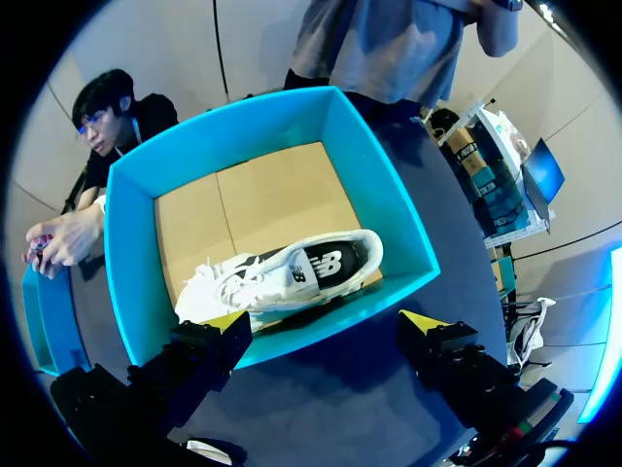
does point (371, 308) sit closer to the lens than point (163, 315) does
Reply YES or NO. YES
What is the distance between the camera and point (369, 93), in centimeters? 32.7cm
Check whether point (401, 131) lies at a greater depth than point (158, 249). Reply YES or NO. YES
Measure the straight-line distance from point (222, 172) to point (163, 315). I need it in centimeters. 26.4cm
